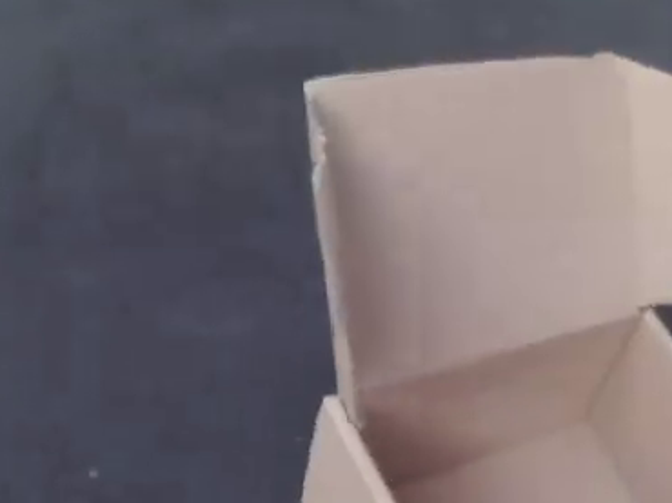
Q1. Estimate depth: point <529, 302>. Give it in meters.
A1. Estimated at 0.439 meters.

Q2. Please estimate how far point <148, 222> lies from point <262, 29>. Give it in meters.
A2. Roughly 0.243 meters.

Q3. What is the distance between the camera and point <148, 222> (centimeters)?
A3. Estimated at 59.0 centimeters.

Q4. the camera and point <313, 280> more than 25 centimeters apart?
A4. yes

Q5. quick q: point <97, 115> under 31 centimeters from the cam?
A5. no

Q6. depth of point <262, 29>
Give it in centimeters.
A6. 76.8 centimeters.

